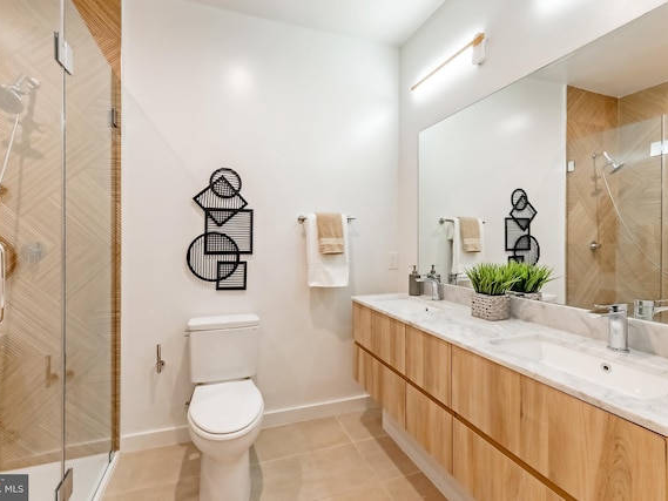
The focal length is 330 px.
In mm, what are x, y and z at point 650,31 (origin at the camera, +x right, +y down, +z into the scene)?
(1093, -758, 1179)

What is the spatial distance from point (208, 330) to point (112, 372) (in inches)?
24.5

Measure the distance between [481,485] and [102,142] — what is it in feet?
7.72

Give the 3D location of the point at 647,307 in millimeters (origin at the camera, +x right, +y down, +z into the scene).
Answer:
(1073, 197, 1170)

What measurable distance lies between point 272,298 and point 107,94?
5.00 feet

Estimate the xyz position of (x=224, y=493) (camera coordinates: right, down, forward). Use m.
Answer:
(-0.49, 1.09, 1.46)

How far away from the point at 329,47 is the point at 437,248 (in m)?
1.60

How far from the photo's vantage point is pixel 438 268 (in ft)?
7.21

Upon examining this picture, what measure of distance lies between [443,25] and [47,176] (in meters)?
2.33

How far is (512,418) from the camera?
1069 mm

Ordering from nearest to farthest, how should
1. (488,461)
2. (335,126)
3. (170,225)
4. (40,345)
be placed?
(488,461) < (40,345) < (170,225) < (335,126)

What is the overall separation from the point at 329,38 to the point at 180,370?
2450 mm

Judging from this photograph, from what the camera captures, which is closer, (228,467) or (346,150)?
(228,467)

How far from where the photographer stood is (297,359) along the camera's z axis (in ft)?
7.52

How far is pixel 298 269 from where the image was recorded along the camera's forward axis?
2282mm

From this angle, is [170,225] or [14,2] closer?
[14,2]

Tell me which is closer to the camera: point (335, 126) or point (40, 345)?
point (40, 345)

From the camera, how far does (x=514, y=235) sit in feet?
5.57

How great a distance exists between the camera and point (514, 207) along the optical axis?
170 cm

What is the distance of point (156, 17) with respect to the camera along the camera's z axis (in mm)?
1948

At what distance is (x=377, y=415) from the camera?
2.39 meters

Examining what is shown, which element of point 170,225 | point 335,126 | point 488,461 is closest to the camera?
point 488,461

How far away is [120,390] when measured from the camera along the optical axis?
1.92 metres
